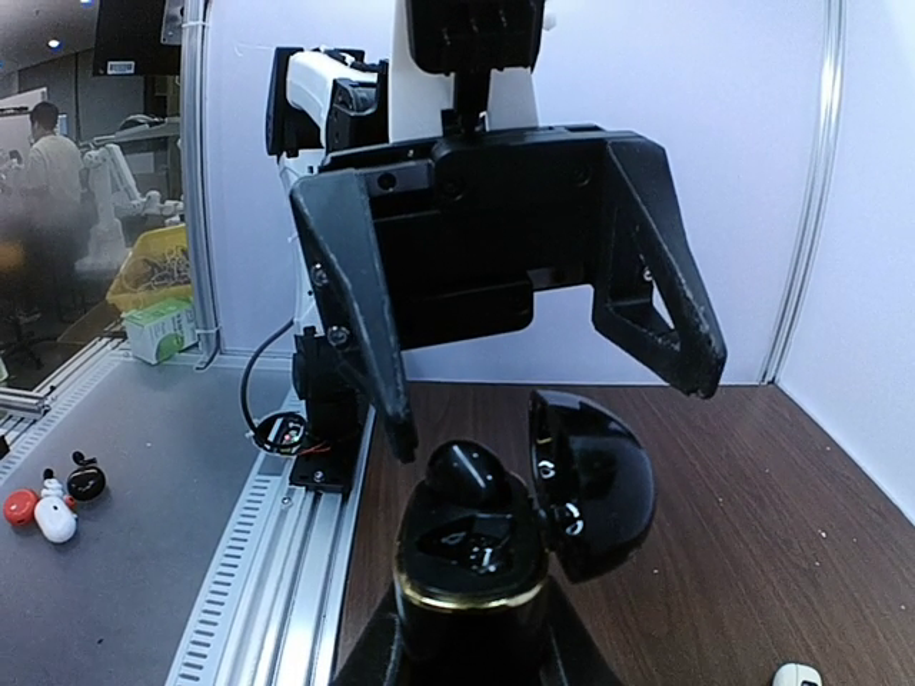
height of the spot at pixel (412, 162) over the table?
around 0.347 m
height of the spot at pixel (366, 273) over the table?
around 0.326 m
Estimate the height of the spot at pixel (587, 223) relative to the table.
around 0.331 m
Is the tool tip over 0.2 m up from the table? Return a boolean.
true
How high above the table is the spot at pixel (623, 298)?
around 0.310 m
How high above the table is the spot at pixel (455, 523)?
around 0.301 m
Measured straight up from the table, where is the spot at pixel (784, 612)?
around 0.000 m
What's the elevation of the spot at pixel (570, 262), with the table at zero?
around 0.315 m
